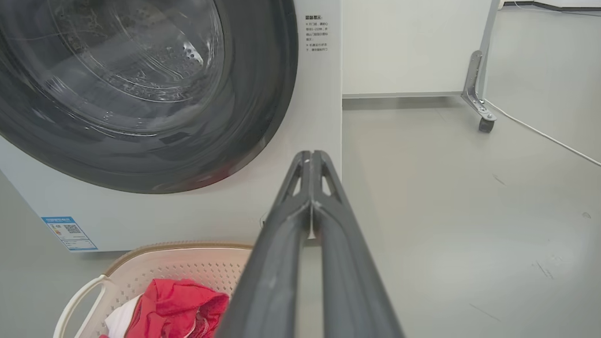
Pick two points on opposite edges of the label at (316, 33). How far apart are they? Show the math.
Actual size ≈ 4.7 cm
Opposite edges: (316, 15), (316, 51)
Size in the image = 51 − 15 = 36 px
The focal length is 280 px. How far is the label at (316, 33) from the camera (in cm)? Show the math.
Distance from the camera = focal length × actual size ÷ size in the image = 280 × 4.7 ÷ 36 = 36.6 cm
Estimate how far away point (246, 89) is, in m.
0.407
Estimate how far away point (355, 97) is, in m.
1.093
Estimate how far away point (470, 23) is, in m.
0.946
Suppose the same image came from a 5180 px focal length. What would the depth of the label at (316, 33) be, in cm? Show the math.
Distance from the camera = focal length × actual size ÷ size in the image = 5180 × 4.7 ÷ 36 = 676.3 cm
